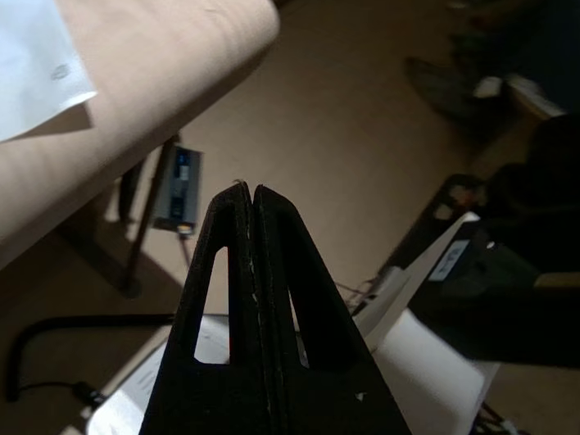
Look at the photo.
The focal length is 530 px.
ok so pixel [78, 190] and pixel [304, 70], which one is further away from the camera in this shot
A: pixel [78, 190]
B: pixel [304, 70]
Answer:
B
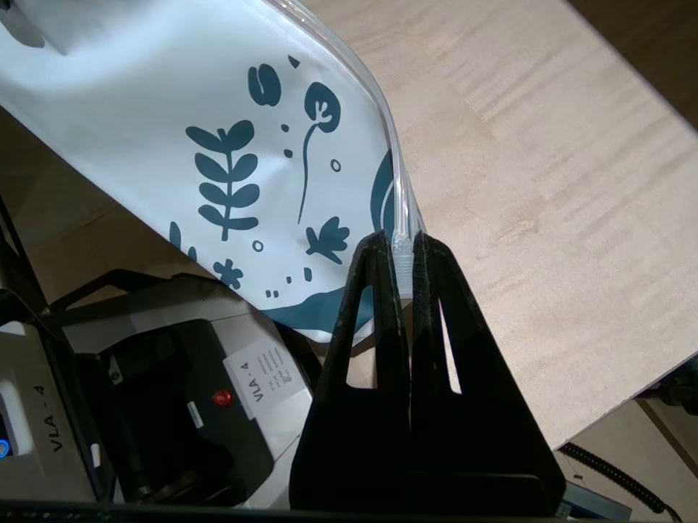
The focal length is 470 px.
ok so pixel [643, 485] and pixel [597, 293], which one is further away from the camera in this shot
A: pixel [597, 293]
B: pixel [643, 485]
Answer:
B
